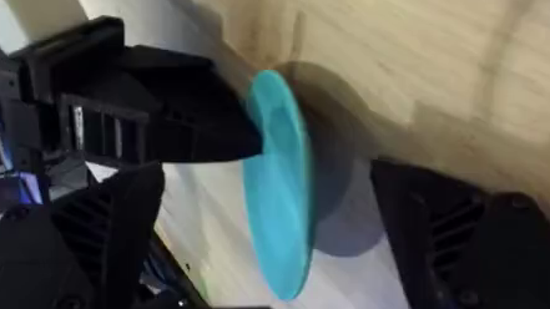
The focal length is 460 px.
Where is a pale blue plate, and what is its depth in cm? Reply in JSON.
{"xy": [278, 171], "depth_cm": 24.0}
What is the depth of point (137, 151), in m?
0.227
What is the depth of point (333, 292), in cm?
27.1
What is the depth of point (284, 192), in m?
0.234
